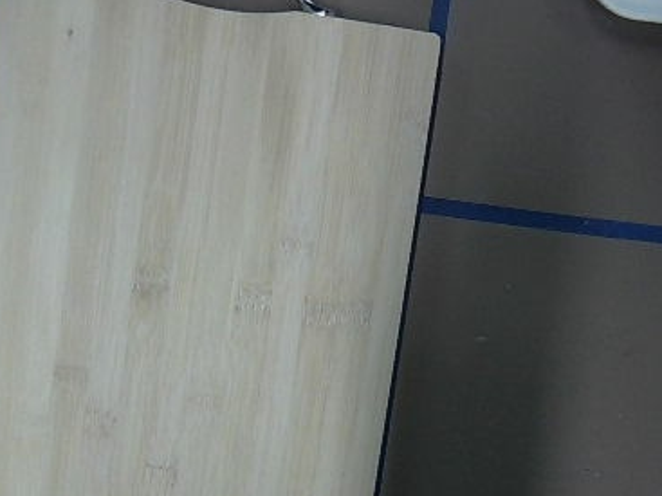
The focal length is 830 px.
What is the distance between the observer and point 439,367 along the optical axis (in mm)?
489

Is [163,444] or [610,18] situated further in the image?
[163,444]

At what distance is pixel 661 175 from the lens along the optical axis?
0.467 m

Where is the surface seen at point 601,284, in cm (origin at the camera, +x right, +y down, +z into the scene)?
(15.8, 2.1, 47.7)

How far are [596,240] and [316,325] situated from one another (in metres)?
0.169

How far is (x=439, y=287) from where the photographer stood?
1.585 ft

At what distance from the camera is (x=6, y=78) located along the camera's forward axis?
0.468 m

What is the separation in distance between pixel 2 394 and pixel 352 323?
203 millimetres

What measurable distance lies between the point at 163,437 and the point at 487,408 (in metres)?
0.190

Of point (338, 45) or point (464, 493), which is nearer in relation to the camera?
point (338, 45)

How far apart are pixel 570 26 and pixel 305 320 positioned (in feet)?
0.734

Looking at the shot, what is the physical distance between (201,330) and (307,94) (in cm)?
14.6

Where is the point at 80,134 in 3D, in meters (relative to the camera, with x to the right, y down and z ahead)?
(-0.137, -0.062, 0.470)

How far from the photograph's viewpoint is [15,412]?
0.492 metres

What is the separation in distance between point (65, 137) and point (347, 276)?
0.565 ft

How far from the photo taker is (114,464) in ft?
1.617

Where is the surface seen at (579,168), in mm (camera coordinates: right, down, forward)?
(143, -46, 470)

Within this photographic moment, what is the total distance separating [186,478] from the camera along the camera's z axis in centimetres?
49.2

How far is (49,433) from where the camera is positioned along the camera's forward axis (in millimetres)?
493

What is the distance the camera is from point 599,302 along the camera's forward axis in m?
0.478
